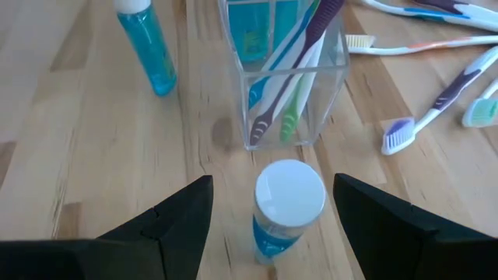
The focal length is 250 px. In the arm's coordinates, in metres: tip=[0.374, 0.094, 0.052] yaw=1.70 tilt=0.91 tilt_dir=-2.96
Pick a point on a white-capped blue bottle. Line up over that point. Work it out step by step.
White-capped blue bottle: pixel (287, 206)
Where the gripper would land: (278, 182)
Error right in the image ≈ 0.002 m
Error up in the image ≈ -0.019 m
Image right, in the arm's axes = (cos(yaw), sin(yaw)) = (cos(1.70), sin(1.70)) = (-0.129, 0.992)
Image up, in the arm's axes = (-sin(yaw), cos(yaw)) = (-0.992, -0.129)
Move = error right × image right + error up × image up = 0.002 × (-0.129, 0.992) + (-0.019) × (-0.992, -0.129) = (0.019, 0.004) m
New position = tip + move = (0.374, 0.094) + (0.019, 0.004) = (0.393, 0.098) m
Length of the move = √(0.019² + 0.004²) = 0.019 m
Lined up to begin with (within 0.02 m)? 0.019 < 0.02, so yes
